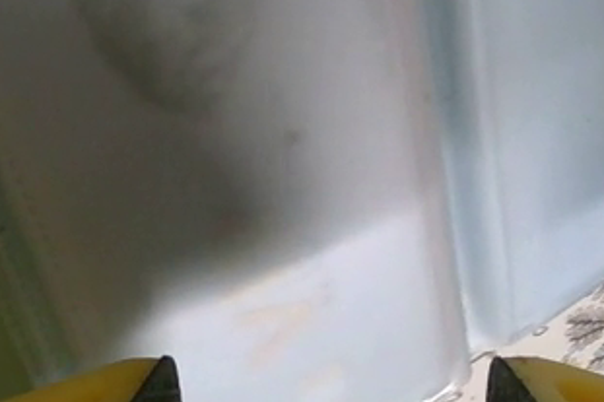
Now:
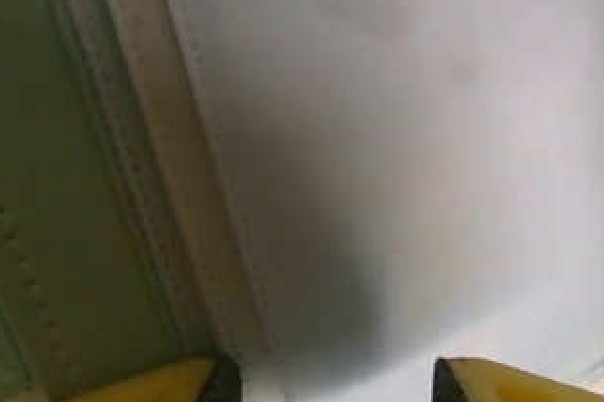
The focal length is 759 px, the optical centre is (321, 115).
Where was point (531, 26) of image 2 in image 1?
[341, 89]
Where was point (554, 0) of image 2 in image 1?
[362, 65]
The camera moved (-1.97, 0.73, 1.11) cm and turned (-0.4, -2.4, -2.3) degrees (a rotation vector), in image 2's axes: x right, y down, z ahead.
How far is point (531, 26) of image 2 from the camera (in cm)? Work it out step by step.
Match in image 1: (341, 89)
Lens distortion: small
With the camera's turn undone = (341, 89) rotated by (0.4, 2.4, 2.3) degrees = (374, 85)
Disparity in x = 374 - 531 = -157 px
Pixels from centre = 374 - 321 = 53 px
Depth = (focal length * move right - pixels from centre * move ahead) / disparity = (759 * (-1.97) - 53 * 1.11) / (-157) = (-1495.23 - 58.83) / (-157) = -1554.06 / (-157) = 9.9 cm
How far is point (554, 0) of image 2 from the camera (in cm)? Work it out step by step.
Match in image 1: (362, 65)
Lens distortion: small
With the camera's turn undone = (362, 65) rotated by (0.4, 2.4, 2.3) degrees = (396, 62)
Disparity in x = 396 - 554 = -158 px
Pixels from centre = 396 - 321 = 75 px
Depth = (focal length * move right - pixels from centre * move ahead) / disparity = (759 * (-1.97) - 75 * 1.11) / (-158) = (-1495.23 - 83.25) / (-158) = -1578.48 / (-158) = 10.0 cm
